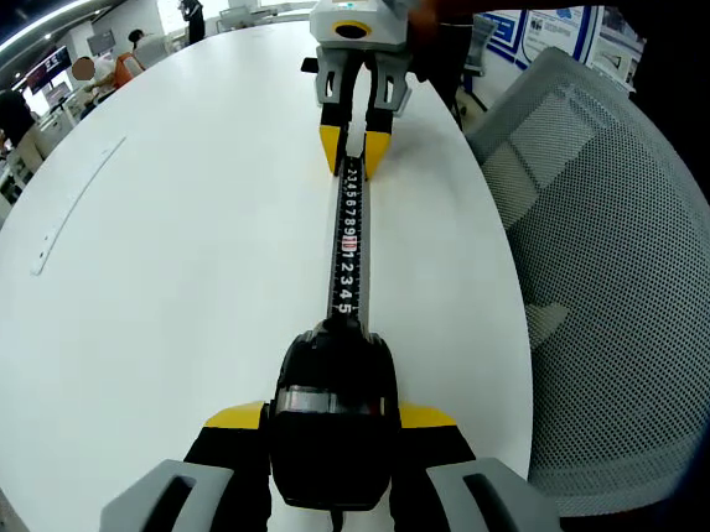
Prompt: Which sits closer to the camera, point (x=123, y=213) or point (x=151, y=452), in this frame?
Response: point (x=151, y=452)

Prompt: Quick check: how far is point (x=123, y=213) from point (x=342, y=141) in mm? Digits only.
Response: 277

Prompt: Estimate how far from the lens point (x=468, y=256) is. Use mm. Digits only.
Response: 208

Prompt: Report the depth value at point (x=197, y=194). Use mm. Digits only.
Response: 235

